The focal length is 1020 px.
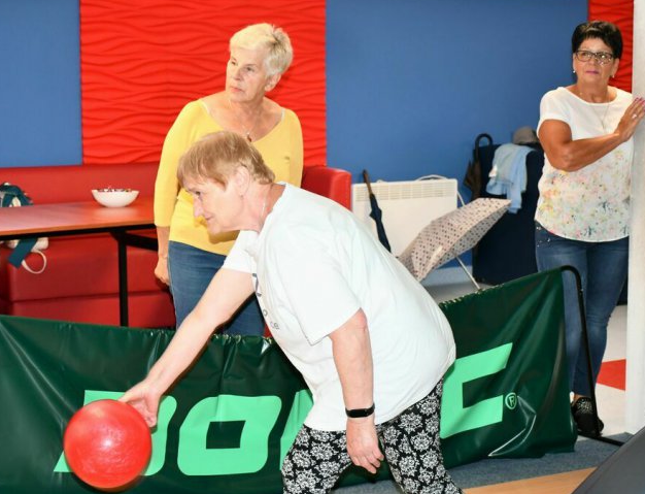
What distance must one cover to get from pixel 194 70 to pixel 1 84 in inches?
48.9

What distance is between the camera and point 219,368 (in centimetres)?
335

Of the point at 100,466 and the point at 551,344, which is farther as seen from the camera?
the point at 551,344

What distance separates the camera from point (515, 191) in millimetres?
6984

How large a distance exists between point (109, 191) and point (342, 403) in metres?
3.24

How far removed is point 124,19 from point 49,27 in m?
0.47

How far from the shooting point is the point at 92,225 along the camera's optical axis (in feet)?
15.3

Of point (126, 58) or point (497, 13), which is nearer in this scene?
point (126, 58)

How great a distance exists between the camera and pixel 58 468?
3.19m

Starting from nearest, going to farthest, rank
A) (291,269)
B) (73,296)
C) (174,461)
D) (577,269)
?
(291,269) → (174,461) → (577,269) → (73,296)

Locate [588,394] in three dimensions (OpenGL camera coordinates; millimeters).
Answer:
(1104, -611, -4235)

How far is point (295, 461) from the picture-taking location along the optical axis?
2.41 metres

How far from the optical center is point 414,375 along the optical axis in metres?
2.40

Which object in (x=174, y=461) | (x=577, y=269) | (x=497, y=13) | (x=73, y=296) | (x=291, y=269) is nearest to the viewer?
(x=291, y=269)

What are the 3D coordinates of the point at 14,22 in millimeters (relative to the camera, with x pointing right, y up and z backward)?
(-1864, 1362, -6189)

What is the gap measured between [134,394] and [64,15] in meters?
4.30

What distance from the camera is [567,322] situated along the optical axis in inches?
159

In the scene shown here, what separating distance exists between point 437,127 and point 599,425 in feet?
12.7

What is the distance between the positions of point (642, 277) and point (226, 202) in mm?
2303

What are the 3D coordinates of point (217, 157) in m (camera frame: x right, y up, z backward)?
(-0.23, 0.20, -2.27)

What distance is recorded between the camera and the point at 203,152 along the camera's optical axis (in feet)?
7.51

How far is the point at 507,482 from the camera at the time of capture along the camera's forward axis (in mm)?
3658
